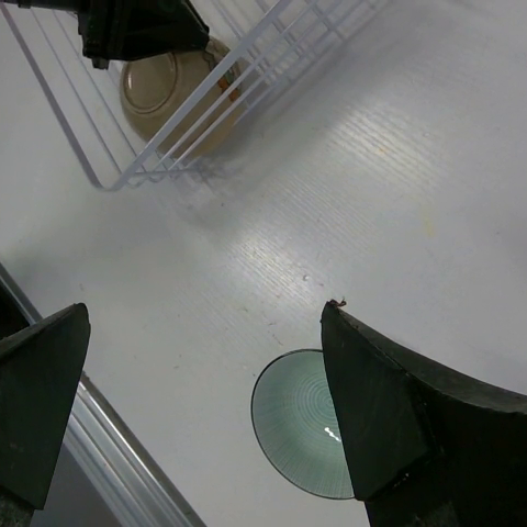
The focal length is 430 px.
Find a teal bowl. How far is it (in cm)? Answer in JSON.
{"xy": [298, 428], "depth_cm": 36.3}
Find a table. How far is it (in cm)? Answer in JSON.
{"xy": [204, 313], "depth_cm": 44.0}
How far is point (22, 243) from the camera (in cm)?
59.6
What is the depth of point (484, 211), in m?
0.308
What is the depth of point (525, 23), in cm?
29.1
